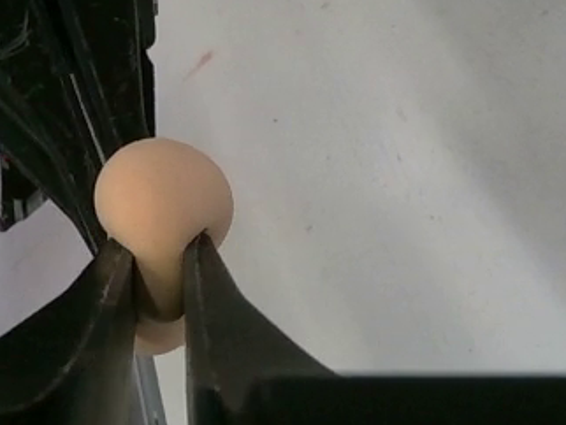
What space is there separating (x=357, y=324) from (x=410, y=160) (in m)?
0.087

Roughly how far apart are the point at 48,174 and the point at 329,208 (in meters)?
0.220

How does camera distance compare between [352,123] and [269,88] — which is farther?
[269,88]

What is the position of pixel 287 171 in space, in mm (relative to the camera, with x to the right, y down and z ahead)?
(2, -25, 411)

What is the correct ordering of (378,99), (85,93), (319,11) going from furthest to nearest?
(319,11) → (378,99) → (85,93)

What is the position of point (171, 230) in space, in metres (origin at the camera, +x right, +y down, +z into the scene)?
(-0.022, 0.004, 0.134)

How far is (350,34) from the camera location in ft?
1.346

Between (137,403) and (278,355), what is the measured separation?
37.4 cm

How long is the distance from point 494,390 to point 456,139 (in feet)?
1.063

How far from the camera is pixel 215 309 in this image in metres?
0.099

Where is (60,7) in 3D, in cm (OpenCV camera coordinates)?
(-5.1, -4.7, 14.9)

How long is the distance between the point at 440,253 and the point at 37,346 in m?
0.274

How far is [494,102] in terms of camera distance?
34.1cm

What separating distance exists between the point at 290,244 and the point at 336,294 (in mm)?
44

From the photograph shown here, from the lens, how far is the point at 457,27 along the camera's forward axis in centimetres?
36.6

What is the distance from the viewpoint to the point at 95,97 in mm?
155

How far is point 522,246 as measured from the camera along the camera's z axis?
31.4cm

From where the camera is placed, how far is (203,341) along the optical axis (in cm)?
8.7

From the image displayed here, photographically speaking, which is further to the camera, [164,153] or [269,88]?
[269,88]

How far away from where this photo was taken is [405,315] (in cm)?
33.8

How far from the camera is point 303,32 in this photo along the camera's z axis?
1.431ft

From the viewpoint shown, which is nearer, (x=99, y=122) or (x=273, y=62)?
(x=99, y=122)

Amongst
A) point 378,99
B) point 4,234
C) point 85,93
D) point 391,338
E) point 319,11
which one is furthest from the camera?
point 4,234
